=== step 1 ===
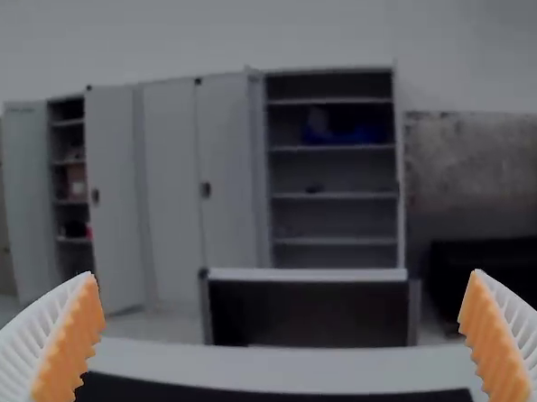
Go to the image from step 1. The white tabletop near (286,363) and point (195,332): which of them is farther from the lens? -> Point (195,332).
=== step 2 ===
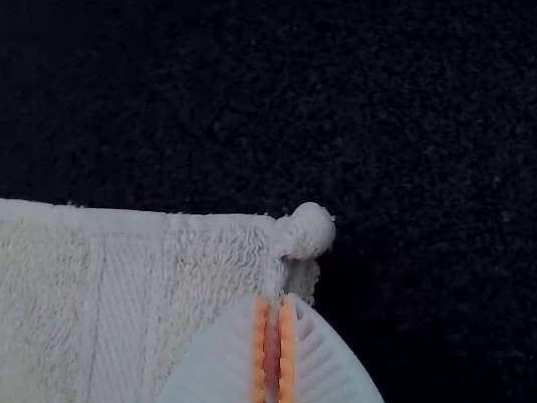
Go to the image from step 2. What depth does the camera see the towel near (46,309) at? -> 0.16 m.
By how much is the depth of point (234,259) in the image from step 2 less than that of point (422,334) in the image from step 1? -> 3.00 m.
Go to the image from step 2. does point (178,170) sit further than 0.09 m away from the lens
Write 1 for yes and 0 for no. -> 1
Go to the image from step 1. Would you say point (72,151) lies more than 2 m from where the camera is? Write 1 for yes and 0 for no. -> 1
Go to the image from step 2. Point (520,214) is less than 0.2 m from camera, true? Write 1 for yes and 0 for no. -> 1
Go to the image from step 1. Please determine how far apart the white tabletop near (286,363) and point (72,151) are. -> 3.78 m.
